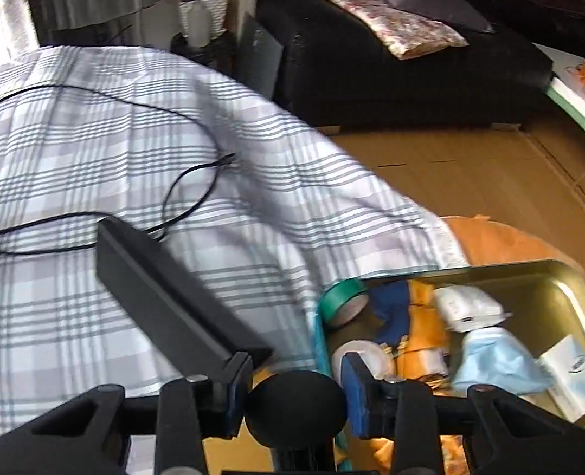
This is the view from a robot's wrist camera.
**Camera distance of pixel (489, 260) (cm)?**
About 40.4cm.

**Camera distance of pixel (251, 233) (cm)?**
About 39.3cm.

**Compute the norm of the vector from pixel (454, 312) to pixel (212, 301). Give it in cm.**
About 19.6cm.

